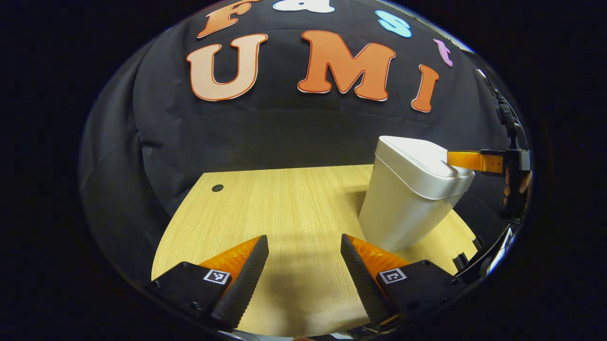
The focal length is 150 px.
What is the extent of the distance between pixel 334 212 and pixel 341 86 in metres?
0.500

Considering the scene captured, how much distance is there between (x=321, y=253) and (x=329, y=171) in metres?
0.408

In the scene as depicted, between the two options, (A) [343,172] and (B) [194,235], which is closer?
(B) [194,235]

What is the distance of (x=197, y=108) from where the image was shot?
0.416 metres

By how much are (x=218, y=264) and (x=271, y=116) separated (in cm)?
52.8

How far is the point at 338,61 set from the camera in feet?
1.236

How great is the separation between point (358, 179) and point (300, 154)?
0.902ft

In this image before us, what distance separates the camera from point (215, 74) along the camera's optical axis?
0.353m

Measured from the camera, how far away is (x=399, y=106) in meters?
0.513

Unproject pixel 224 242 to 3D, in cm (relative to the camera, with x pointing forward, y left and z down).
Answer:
(34.2, 21.8, 21.3)

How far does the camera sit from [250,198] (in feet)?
1.652

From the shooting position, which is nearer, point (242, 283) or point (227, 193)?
point (242, 283)

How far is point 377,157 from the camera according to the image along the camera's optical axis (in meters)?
0.325

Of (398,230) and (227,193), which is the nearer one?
(398,230)

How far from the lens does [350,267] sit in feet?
0.333

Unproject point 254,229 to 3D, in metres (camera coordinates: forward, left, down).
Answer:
(0.393, 0.138, 0.178)

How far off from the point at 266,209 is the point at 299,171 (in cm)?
25.7

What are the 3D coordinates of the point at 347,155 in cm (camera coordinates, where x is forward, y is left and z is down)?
(65.5, -20.0, -9.7)

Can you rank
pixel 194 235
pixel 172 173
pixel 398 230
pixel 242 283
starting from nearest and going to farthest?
pixel 242 283 < pixel 398 230 < pixel 194 235 < pixel 172 173

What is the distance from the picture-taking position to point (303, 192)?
540 mm

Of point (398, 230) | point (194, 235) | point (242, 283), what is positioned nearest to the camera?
point (242, 283)

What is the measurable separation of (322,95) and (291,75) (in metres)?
0.137

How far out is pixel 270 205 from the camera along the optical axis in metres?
0.481
